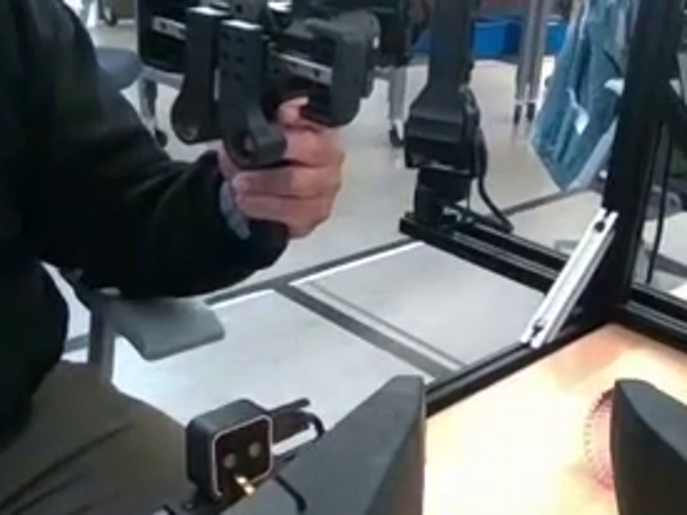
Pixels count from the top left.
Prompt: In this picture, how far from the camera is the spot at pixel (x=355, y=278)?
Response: ~2.86m

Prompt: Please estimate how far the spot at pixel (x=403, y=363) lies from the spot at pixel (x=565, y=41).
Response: ~1.13m

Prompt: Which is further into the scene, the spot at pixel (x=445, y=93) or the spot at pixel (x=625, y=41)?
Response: the spot at pixel (x=625, y=41)

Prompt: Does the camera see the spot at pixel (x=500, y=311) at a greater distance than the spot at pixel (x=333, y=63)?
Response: yes

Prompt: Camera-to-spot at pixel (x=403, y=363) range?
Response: ~2.31m

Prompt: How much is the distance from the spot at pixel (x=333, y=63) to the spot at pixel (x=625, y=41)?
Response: ~2.09m

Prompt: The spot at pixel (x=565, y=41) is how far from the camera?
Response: ~2.50m

